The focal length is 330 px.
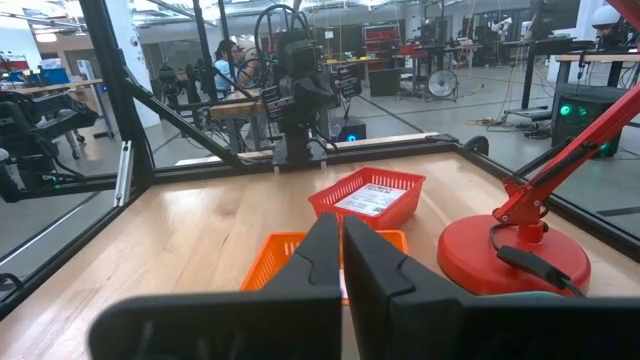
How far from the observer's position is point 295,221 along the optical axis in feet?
1.741

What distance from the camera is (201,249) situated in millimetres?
473

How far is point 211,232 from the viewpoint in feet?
1.704

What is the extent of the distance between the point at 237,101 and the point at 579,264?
1976 mm

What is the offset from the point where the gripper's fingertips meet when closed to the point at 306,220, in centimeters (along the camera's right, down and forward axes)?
(-3.1, 4.7, 42.2)

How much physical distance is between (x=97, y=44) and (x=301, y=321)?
0.795m

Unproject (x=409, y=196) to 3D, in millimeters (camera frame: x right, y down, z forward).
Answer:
(130, 24, 467)

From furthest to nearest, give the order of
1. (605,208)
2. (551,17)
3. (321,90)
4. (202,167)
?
1. (551,17)
2. (605,208)
3. (202,167)
4. (321,90)

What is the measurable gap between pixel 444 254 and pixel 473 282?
0.047m

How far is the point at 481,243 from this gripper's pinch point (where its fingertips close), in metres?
0.331

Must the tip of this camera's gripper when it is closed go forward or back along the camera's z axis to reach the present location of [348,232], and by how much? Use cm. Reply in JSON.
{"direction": "back", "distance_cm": 1.7}

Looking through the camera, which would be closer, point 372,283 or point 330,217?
point 372,283

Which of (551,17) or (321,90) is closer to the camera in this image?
(321,90)

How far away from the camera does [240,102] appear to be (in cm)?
202.9

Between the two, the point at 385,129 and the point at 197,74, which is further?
the point at 385,129

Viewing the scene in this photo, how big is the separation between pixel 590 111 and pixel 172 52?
444.5 cm

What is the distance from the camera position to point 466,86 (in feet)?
16.372

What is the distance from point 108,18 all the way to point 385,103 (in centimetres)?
458.0

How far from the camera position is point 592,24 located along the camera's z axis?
3.296 m

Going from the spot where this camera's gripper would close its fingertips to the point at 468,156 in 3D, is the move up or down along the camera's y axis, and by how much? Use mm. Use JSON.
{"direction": "up", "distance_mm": 70}

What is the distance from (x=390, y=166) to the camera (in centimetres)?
72.9

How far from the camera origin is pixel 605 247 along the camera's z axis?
39.3 cm

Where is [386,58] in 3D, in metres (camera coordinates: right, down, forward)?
(0.936, -1.680, 4.513)

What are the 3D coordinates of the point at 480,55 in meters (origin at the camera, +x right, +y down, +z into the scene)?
(2.332, -1.793, 4.680)

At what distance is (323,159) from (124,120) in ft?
1.450

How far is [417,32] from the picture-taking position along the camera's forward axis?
178.24 inches

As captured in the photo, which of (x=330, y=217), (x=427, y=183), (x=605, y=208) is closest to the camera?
(x=330, y=217)
